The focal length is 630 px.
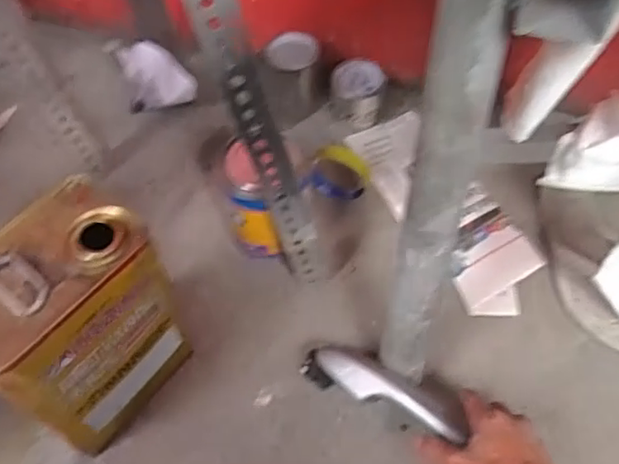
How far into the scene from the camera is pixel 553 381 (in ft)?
2.340

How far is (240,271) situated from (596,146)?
0.425m

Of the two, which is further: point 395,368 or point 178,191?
point 178,191

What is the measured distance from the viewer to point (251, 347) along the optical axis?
2.418ft

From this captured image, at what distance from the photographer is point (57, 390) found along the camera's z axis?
52.6cm

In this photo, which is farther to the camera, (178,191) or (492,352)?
(178,191)

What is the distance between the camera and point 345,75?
35.28 inches

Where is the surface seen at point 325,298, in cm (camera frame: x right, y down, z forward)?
(1.8, 7.9, 76.5)

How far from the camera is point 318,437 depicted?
677 mm

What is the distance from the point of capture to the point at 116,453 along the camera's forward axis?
66.0 cm

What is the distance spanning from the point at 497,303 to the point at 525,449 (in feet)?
0.800

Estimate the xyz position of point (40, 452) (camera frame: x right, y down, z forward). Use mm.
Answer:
(-282, 230, 658)

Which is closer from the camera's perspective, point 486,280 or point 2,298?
point 2,298

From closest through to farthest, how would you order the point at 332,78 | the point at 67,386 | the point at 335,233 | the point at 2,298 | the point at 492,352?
the point at 2,298 → the point at 67,386 → the point at 492,352 → the point at 335,233 → the point at 332,78

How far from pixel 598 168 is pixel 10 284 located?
0.526 m

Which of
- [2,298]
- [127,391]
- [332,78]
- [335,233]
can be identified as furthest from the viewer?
[332,78]

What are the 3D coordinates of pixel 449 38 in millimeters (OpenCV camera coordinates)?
(93, -128, 417)

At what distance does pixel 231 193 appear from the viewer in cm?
72.2

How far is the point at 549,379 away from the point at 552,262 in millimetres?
148

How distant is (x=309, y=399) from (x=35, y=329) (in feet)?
1.059

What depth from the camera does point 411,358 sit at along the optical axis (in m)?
0.660

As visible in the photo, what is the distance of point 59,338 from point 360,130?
1.795ft

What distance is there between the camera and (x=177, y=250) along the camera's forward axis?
810 mm
